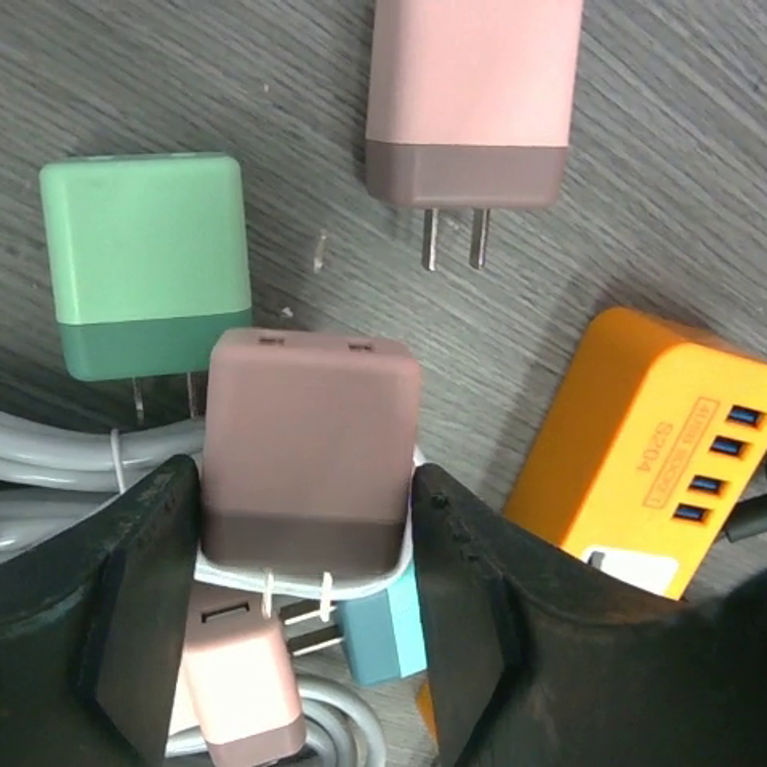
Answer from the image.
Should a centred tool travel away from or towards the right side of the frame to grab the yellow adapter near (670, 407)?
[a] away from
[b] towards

[b]

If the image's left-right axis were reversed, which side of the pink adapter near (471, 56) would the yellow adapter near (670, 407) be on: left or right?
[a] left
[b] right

[a]

